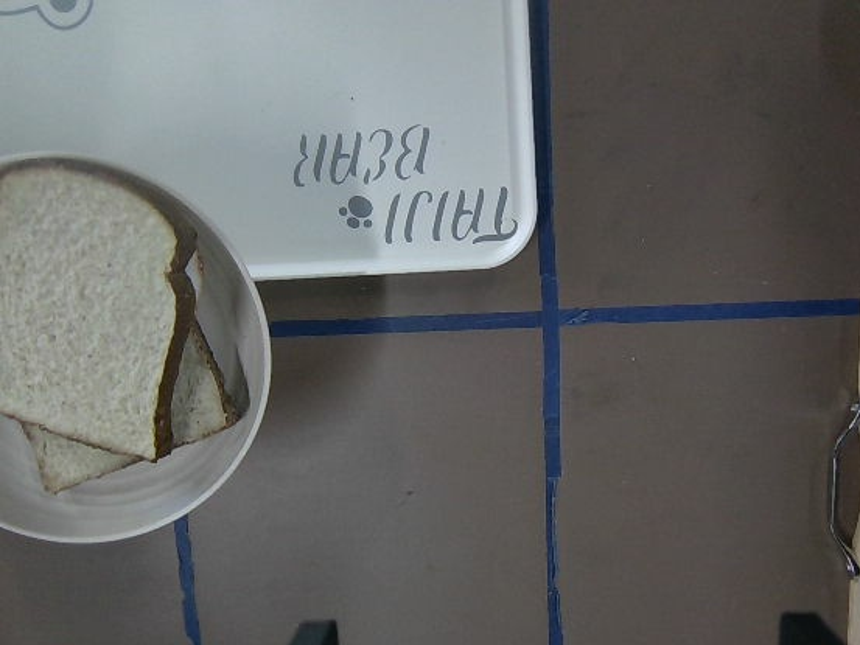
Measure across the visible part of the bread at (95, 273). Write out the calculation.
Real span ≈ 12.7 cm
Edges: (92, 444), (98, 167)
Span in the image = √((98 − 92)² + (444 − 167)²) = 277 px
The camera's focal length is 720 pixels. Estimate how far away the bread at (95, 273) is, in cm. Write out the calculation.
Distance = focal length × real span ÷ span in the image = 720 × 12.7 ÷ 277 = 33.0 cm
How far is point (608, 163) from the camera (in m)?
0.428
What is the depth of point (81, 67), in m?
0.428
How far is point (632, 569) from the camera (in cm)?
46.7
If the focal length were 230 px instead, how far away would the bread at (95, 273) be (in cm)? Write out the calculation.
Distance = focal length × real span ÷ span in the image = 230 × 12.7 ÷ 277 = 10.5 cm
